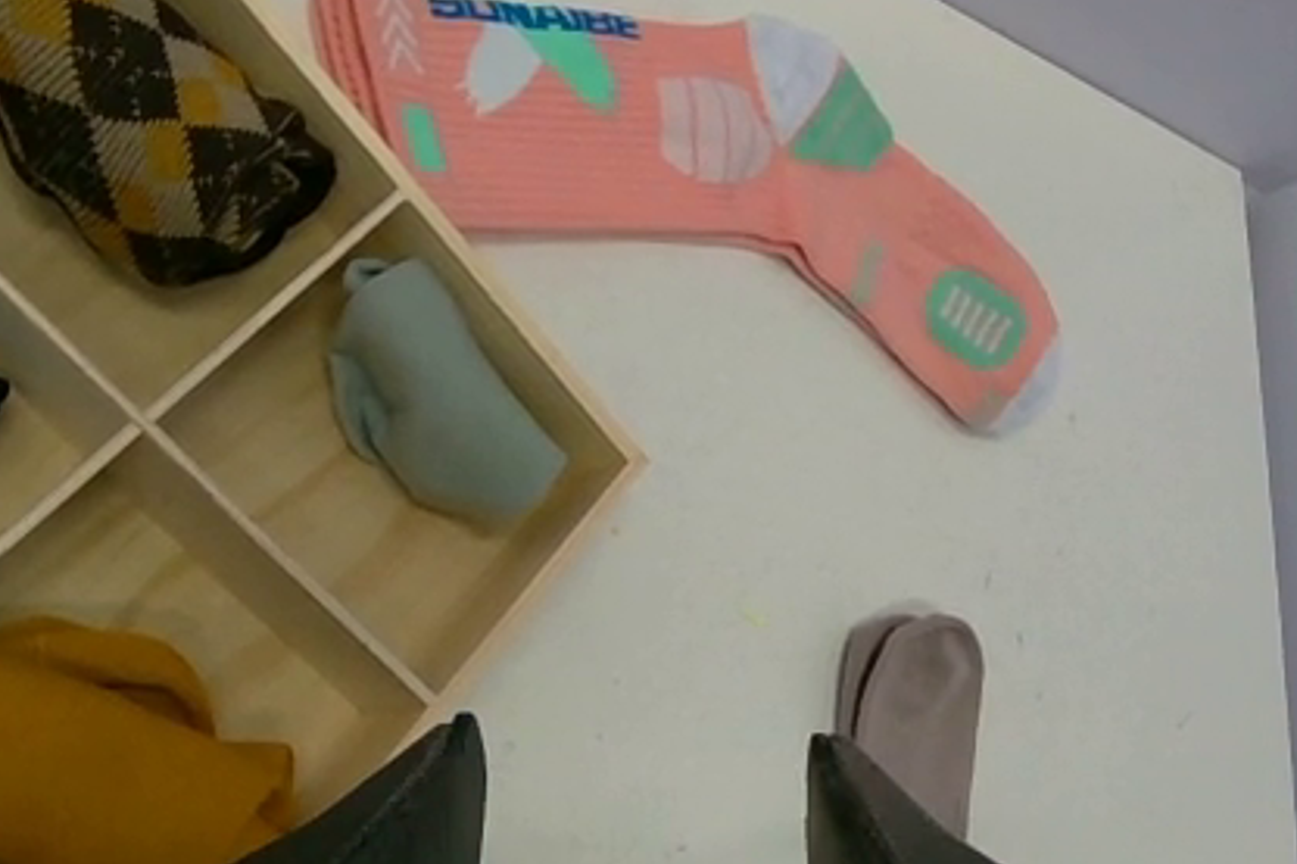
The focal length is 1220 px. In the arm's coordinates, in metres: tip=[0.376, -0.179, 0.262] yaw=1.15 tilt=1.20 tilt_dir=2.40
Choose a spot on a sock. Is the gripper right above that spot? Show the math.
Sock: pixel (540, 116)
Where the gripper would land: (164, 801)
Error right in the image: about 0.112 m
Error up in the image: about 0.249 m
Image right, in the arm's axes = (cos(yaw), sin(yaw)) = (cos(1.15), sin(1.15)) = (0.408, 0.913)
Image up, in the arm's axes = (-sin(yaw), cos(yaw)) = (-0.913, 0.408)
Move = error right * image right + error up * image up = 0.112 * (0.408, 0.913) + 0.249 * (-0.913, 0.408) = (-0.182, 0.204) m
Goal = tip + move = (0.376, -0.179) + (-0.182, 0.204) = (0.194, 0.025) m
Distance to move = sqrt((-0.182)^2 + 0.204^2) = 0.273 m
Lined up (within 0.02 m)? 0.273 >= 0.02, so no
